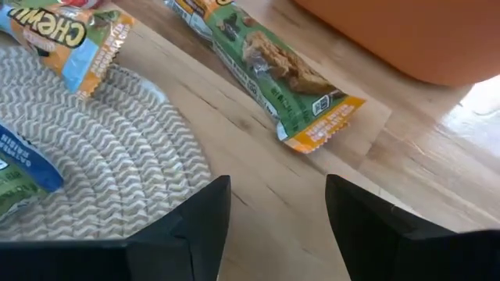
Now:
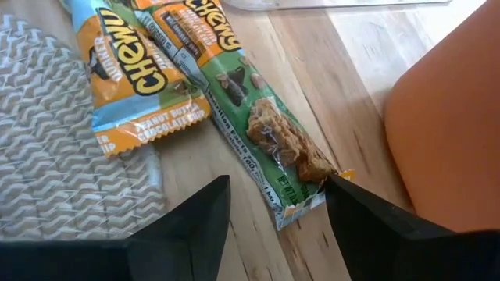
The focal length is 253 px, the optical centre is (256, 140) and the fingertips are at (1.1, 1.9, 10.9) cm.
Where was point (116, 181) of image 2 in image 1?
[136, 108]
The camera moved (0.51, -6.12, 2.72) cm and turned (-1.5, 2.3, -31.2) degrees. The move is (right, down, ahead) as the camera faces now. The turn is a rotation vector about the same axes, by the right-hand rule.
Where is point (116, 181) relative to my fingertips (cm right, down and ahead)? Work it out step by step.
Same point in image 1: (136, 108)
Lens distortion: small
Without the rotation = (136, 108) rotated by (1.5, -2.3, 31.2) degrees = (160, 39)
Shift in y = 39 - 181 = -142 px
Pixels from centre = 39 - 140 = -101 px
Depth = (focal length * move down - pixels from centre * move ahead) / shift = (253 * (-6.12) - (-101) * 2.72) / (-142) = (-1548.36 - (-274.72)) / (-142) = -1273.64 / (-142) = 9.0 cm
Right of the camera = (x - centre x) * depth / focal length = (116 - 256) * 9.0 / 253 = -5.0 cm
Down from the camera = (y - centre y) * depth / focal length = (181 - 140) * 9.0 / 253 = 1.5 cm
From the fingertips = (right, down, depth) - fingertips = (-5.0, 1.5, 9.0) - (1.1, 1.9, 10.9) = (-6.1, -0.4, -1.9) cm
Is that point where the fingertips would close? no
